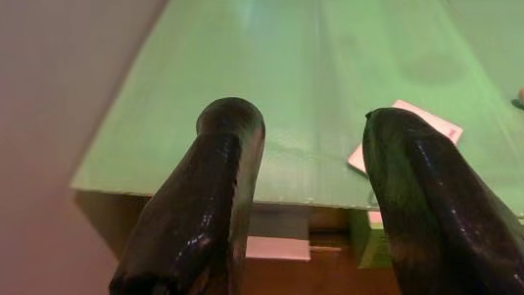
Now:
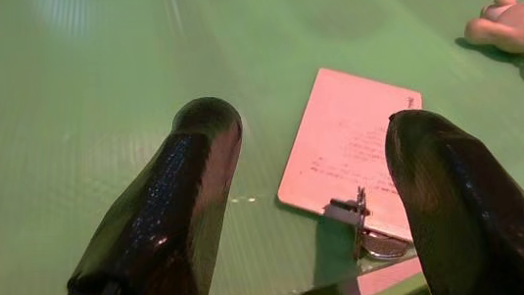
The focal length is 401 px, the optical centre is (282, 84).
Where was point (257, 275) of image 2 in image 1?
[326, 193]
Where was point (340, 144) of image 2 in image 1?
hidden
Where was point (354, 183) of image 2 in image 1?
hidden
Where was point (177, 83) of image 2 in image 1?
[308, 90]
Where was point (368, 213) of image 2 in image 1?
hidden
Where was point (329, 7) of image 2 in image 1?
[421, 60]
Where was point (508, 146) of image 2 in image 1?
[514, 175]
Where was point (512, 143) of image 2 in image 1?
[519, 174]
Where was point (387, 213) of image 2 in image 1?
hidden
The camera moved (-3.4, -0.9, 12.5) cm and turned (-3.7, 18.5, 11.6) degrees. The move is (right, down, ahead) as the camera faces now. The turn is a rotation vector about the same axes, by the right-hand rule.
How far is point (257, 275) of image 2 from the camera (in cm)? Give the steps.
Same point in image 1: (326, 193)
Lens distortion: small
Without the rotation = (326, 193) rotated by (3.7, -18.5, -11.6) degrees = (215, 169)
Parallax in y = 169 − 275 = -106 px
Pixels from centre = 169 − 84 = 85 px
Depth = (focal length × move down − pixels from centre × move ahead) / parallax = (401 × (-0.9) − 85 × 12.5) / (-106) = (-360.9 − 1062.5) / (-106) = -1423.4 / (-106) = 13.4 cm
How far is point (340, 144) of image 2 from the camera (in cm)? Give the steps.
Same point in image 1: hidden, so can't triangulate
Depth ≈ 17.2 cm
